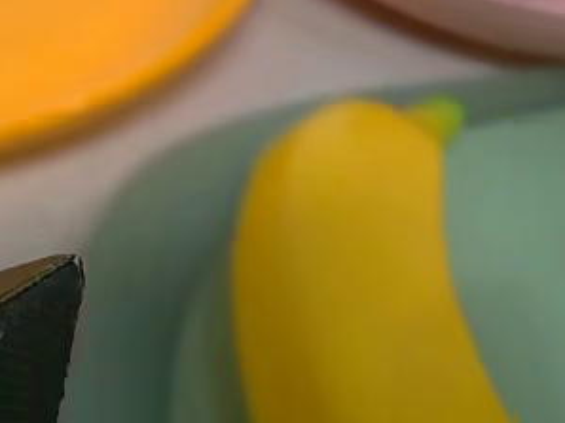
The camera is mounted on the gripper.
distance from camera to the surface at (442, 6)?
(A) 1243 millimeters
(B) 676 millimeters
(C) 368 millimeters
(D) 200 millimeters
(D) 200 millimeters
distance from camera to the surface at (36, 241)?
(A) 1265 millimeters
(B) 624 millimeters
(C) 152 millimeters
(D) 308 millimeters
(C) 152 millimeters
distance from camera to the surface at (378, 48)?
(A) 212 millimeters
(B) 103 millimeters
(A) 212 millimeters
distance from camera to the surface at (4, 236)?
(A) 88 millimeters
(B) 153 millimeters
(B) 153 millimeters
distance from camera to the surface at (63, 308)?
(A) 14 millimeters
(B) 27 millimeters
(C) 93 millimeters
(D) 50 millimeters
(C) 93 millimeters
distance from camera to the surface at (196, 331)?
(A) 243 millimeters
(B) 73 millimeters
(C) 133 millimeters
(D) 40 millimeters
(C) 133 millimeters
